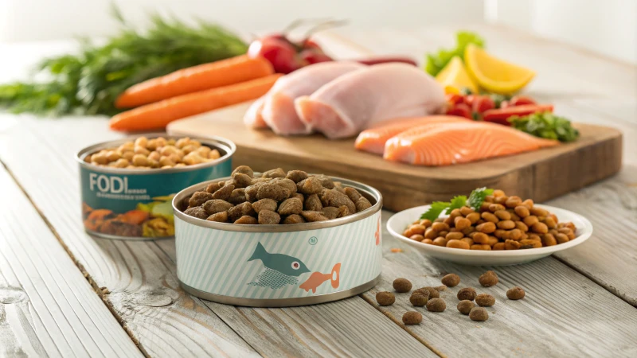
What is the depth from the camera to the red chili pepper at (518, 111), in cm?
155.5
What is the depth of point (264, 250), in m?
1.277
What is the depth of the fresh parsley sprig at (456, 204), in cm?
134.6
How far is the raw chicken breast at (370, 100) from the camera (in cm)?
152.2
